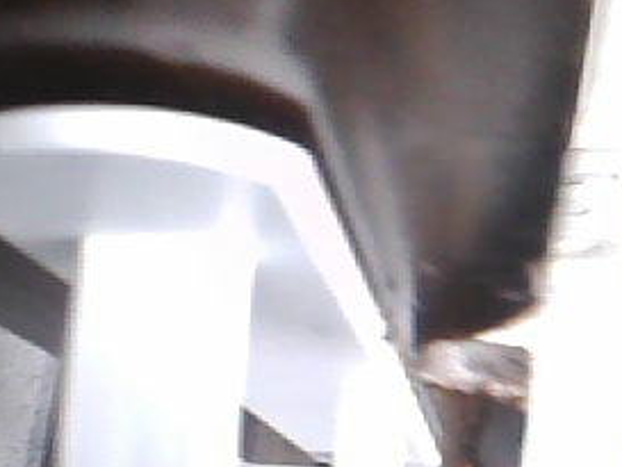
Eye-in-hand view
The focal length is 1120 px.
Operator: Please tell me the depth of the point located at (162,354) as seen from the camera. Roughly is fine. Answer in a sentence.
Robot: I'd say 10 centimeters.
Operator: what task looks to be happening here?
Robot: it's hard to say, since the view is too close and blurry to show any clear task.
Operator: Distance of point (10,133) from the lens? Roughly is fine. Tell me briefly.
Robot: Somewhere near 8 centimeters.
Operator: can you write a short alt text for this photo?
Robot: a blurry, overexposed close-up of a smooth white part with a big dark brown shape behind it.
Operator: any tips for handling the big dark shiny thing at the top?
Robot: it's too blurry to tell what it's made of, so go slowly and touch it gently until you get a clearer view.
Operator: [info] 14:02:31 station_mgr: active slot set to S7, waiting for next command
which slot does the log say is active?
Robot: the log says the active slot is S7.
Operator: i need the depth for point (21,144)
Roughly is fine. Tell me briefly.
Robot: 8 centimeters or so.
